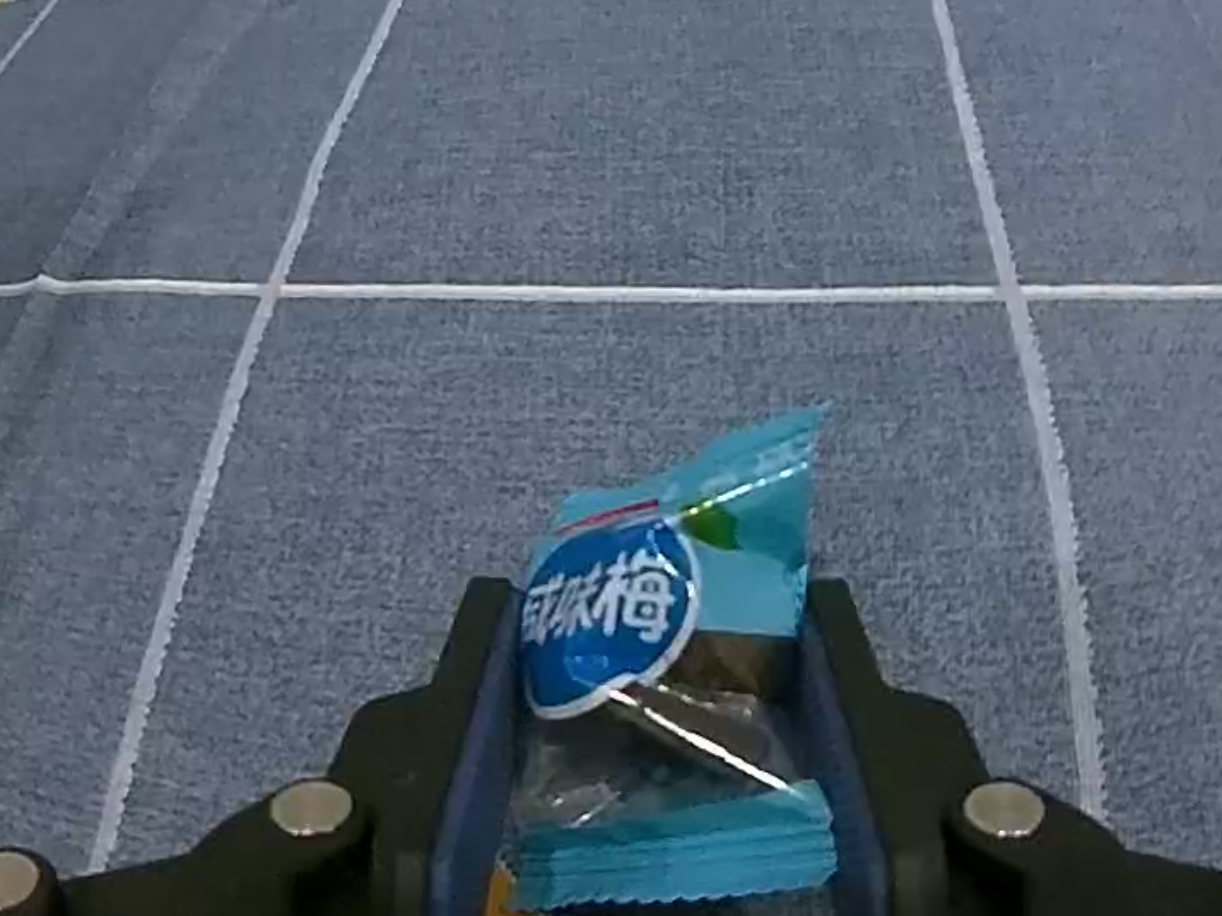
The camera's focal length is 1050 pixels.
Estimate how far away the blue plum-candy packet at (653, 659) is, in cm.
10.8
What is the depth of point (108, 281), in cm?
18.3
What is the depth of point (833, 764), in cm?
8.9
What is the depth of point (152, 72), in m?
0.231
